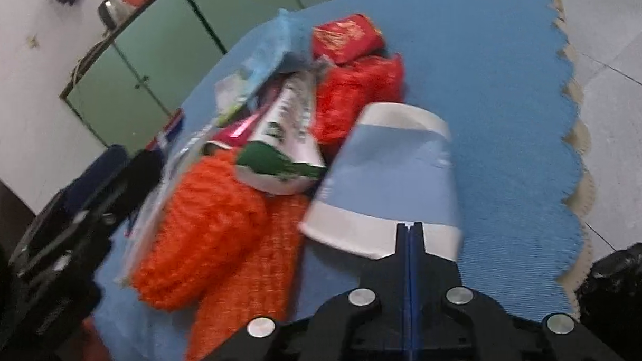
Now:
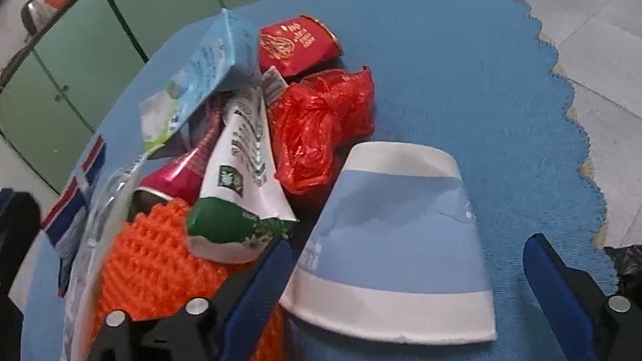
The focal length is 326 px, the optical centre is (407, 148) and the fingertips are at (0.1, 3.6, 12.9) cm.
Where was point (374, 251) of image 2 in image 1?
[368, 184]
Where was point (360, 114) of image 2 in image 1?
[389, 91]
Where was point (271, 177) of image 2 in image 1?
[310, 135]
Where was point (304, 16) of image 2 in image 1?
[359, 14]
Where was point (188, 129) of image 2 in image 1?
[256, 103]
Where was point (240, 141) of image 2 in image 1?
[288, 107]
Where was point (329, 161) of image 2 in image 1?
[350, 121]
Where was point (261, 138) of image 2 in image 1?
[310, 109]
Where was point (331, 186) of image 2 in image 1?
[345, 137]
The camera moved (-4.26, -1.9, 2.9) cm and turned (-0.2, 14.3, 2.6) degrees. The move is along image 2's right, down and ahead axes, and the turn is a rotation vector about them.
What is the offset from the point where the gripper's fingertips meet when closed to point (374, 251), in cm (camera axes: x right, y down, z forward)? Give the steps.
Same point in image 1: (368, 184)
Lens distortion: small
With the camera's turn undone = (368, 184) rotated by (0.2, -14.3, -2.6) degrees = (283, 189)
Disparity in x = 283 - 374 = -91 px
Pixels from centre = 283 - 407 = -124 px
Depth = (focal length · move right - pixels from centre · move ahead) / disparity = (326 · (-4.26) - (-124) · 2.9) / (-91) = (-1388.76 - (-359.6)) / (-91) = -1029.16 / (-91) = 11.3 cm
Right of the camera = (x - centre x) · depth / focal length = (374 - 407) · 11.3 / 326 = -1.1 cm
Down from the camera = (y - centre y) · depth / focal length = (251 - 148) · 11.3 / 326 = 3.6 cm
Offset = (right, down, depth) - fingertips = (-1.1, 3.6, 11.3) - (0.1, 3.6, 12.9) = (-1.2, 0.0, -1.6) cm
Between the fingers? yes
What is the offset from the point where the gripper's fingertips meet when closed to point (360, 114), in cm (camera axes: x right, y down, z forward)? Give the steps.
Same point in image 1: (389, 91)
Lens distortion: small
With the camera's turn undone = (389, 91) rotated by (0.2, -14.3, -2.6) degrees = (302, 90)
Disparity in x = 302 - 360 = -58 px
Pixels from centre = 302 - 407 = -105 px
Depth = (focal length · move right - pixels from centre · move ahead) / disparity = (326 · (-4.26) - (-105) · 2.9) / (-58) = (-1388.76 - (-304.5)) / (-58) = -1084.26 / (-58) = 18.7 cm
Right of the camera = (x - centre x) · depth / focal length = (360 - 407) · 18.7 / 326 = -2.7 cm
Down from the camera = (y - centre y) · depth / focal length = (114 - 148) · 18.7 / 326 = -2.0 cm
Offset = (right, down, depth) - fingertips = (-2.7, -2.0, 18.7) - (0.1, 3.6, 12.9) = (-2.8, -5.6, 5.8) cm
Between the fingers? no
